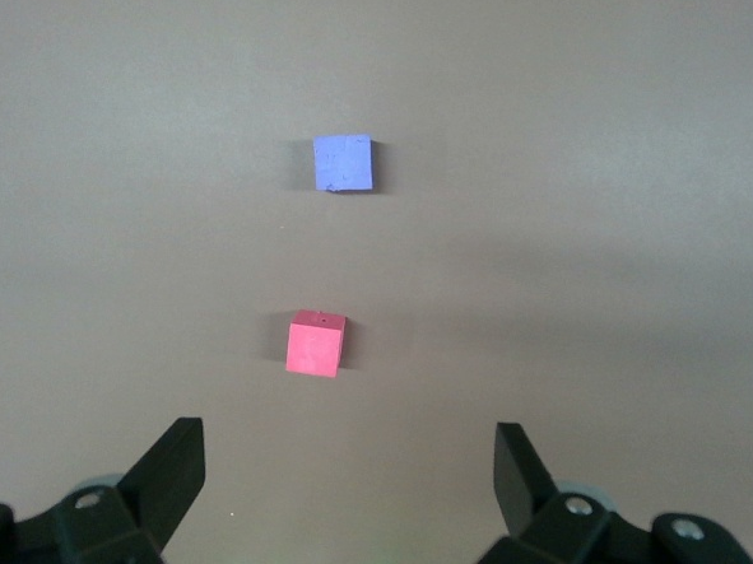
<question>How far from the tips of my gripper is the pinkish-red cube @ (316, 331)? Reply in plain English.</question>
<answer>It measures 0.42 metres.</answer>
<question>how far is the purple-blue block @ (342, 155) in front of gripper along the direction its pointing
Reply in plain English.</question>
<answer>It's 0.39 metres.</answer>
<question>to point at the purple-blue block @ (342, 155) how must the gripper move in left right and up down
Reply in plain English.</question>
<answer>Go 0.03 metres to the left and 0.15 metres up.</answer>
